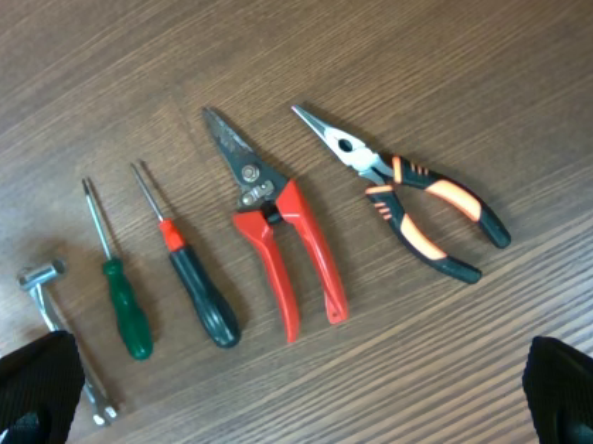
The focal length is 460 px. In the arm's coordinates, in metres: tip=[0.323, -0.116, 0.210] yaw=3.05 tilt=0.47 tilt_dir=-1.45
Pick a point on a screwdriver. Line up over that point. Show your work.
Screwdriver: at (129, 314)
Spot straight below the gripper: (338, 249)
Gap right in the picture ≈ -0.144 m
Gap up in the picture ≈ -0.047 m
Picture right, in the arm's axes = (cos(yaw), sin(yaw)) = (cos(3.05), sin(3.05)) = (-0.996, 0.091)
Picture up, in the arm's axes = (-sin(yaw), cos(yaw)) = (-0.091, -0.996)
Move = gap right × picture right + gap up × picture up = -0.144 × (-0.996, 0.091) + (-0.047) × (-0.091, -0.996) = (0.148, 0.034) m
New position = tip + move = (0.323, -0.116) + (0.148, 0.034) = (0.471, -0.082) m
Distance to move = √(0.148² + 0.034²) = 0.152 m
Lined up to begin with (within 0.02 m)? 0.152 ≥ 0.02, so no
